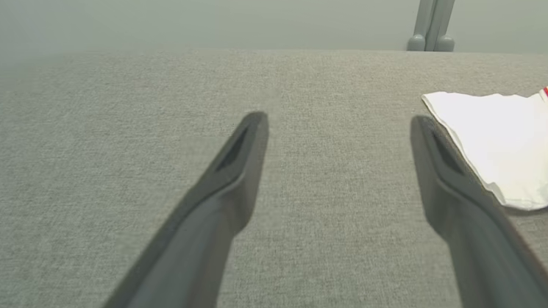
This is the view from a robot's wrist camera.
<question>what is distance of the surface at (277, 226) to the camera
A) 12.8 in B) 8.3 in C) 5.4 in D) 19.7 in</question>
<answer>B</answer>
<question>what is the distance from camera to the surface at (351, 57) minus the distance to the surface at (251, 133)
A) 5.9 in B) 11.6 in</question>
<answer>B</answer>
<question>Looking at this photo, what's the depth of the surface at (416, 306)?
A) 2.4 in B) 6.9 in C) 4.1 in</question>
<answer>B</answer>
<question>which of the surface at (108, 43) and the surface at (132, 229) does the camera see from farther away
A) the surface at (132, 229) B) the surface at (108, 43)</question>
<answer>B</answer>
